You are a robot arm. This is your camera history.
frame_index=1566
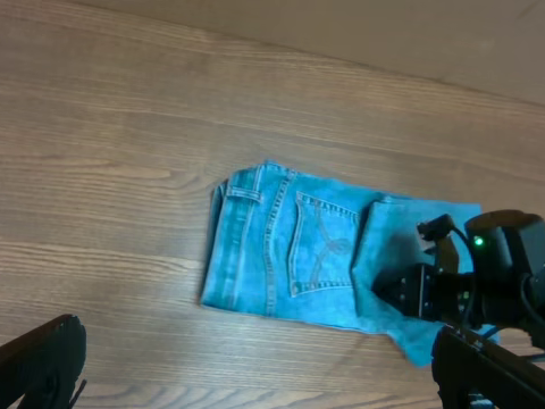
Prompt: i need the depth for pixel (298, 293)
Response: Estimated at 51.6 cm.

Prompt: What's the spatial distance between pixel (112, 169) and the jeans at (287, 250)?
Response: Close to 27.2 cm.

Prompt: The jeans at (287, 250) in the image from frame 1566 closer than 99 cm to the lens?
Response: Yes.

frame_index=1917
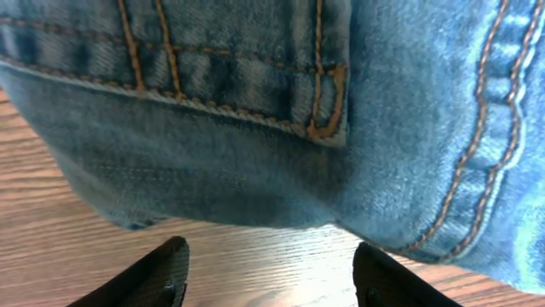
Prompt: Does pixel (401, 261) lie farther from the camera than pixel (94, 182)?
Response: Yes.

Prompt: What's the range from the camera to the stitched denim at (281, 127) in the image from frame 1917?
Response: That's 11.7 cm.

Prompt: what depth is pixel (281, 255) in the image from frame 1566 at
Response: About 52.1 cm.

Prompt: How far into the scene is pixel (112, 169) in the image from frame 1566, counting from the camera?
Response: Looks like 51.2 cm.

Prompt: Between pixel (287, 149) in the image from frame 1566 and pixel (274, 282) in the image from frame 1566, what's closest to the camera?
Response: Pixel (274, 282) in the image from frame 1566 is closest.

